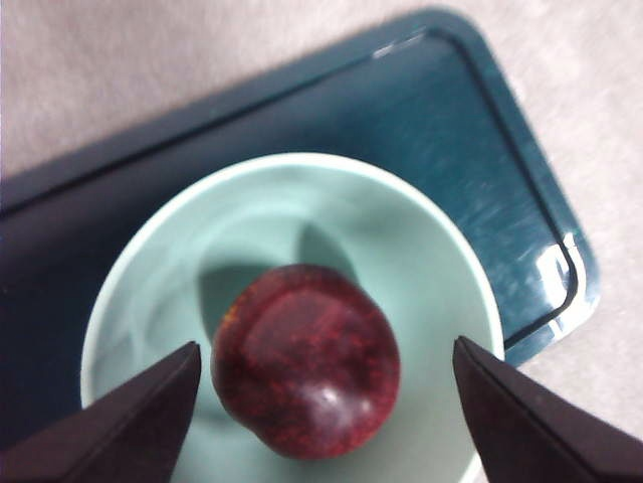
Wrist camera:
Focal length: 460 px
The lateral move that lines the hand up with the plum at (306,375) is 0.7 centimetres to the left.
The distance from the camera to the plum at (306,375) comes out to 12.9 centimetres.
